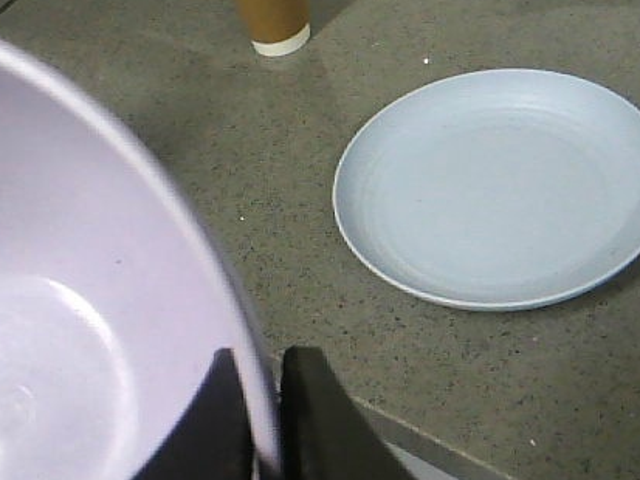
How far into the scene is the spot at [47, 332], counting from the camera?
roughly 15.3 cm
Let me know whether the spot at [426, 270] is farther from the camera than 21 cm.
yes
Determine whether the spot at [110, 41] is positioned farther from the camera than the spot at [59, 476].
yes
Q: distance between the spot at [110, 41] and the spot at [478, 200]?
roughly 47.1 cm
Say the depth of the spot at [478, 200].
roughly 53.8 cm
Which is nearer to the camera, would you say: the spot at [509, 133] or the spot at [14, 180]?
the spot at [14, 180]
